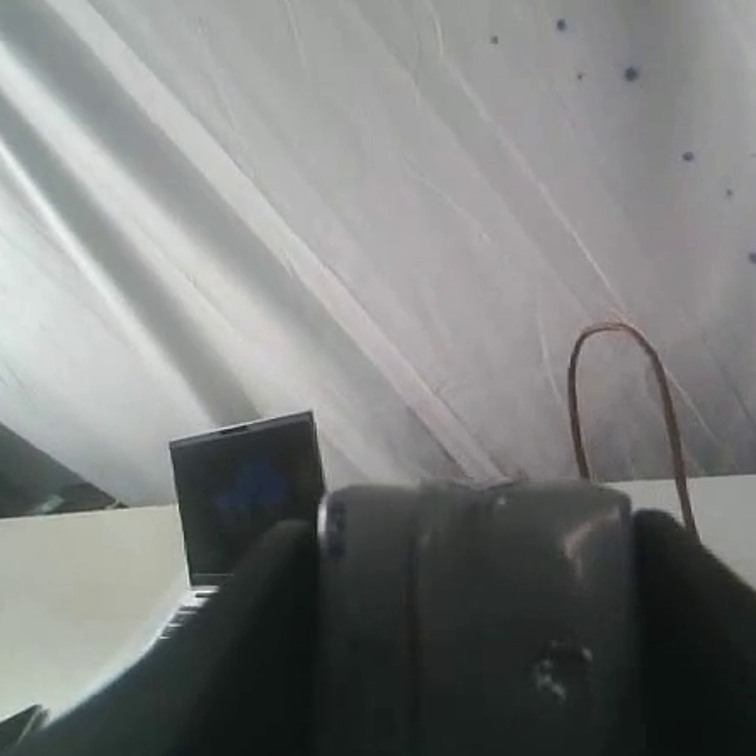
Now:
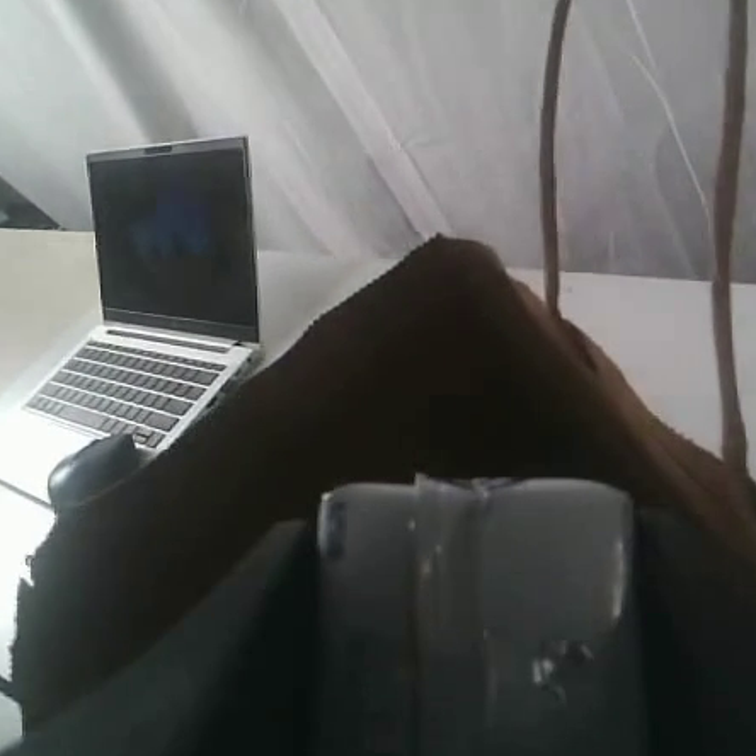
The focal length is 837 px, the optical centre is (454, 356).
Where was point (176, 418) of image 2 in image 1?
hidden
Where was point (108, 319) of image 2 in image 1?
[195, 584]
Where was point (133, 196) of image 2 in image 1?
[214, 472]
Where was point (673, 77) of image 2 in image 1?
[646, 318]
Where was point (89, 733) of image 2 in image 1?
on the gripper
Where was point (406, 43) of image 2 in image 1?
[427, 317]
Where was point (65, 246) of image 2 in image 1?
[142, 521]
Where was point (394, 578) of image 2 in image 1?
moved
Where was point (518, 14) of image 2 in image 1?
[515, 288]
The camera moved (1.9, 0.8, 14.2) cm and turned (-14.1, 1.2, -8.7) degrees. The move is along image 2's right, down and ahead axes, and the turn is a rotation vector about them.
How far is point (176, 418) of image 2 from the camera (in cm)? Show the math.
Same point in image 1: hidden, so can't triangulate
Depth ~ 75.8 cm
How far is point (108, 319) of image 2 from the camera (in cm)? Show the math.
Same point in image 1: (195, 584)
Lens distortion: small
Without the rotation = (195, 584) rotated by (14.1, -1.2, 8.7) degrees = (168, 333)
Parallax in x = 168 - 108 = 60 px
Pixels from centre = 168 - 454 = -286 px
Depth = (focal length * move right - pixels from centre * move ahead) / parallax = (837 * 1.9 - (-286) * 14.2) / 60 = (1590.3 - (-4061.2)) / 60 = 5651.5 / 60 = 94.2 cm
